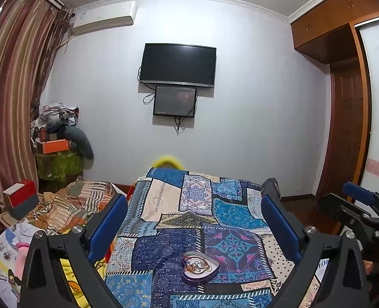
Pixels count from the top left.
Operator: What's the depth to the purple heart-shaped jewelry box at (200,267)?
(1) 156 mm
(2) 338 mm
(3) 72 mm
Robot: 2
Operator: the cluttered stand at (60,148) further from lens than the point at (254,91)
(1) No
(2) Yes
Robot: 1
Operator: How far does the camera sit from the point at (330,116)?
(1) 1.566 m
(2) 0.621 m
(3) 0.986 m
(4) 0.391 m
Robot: 1
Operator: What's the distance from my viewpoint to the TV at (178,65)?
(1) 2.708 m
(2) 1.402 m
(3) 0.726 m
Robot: 2
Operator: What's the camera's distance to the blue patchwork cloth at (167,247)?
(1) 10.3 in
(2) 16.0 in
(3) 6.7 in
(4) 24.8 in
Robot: 2
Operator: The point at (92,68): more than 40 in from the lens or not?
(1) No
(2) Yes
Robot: 2
